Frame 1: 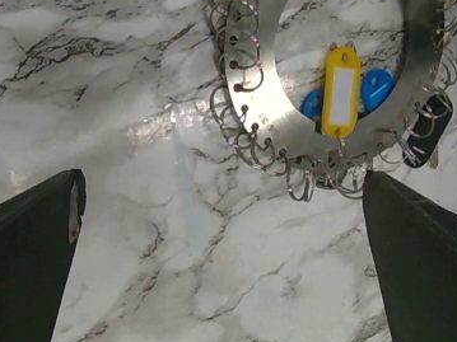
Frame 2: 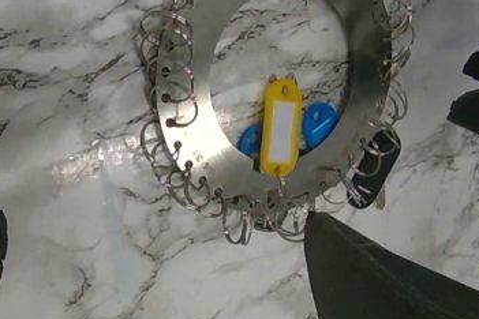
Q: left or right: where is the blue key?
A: Right
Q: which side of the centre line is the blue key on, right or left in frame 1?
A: Right
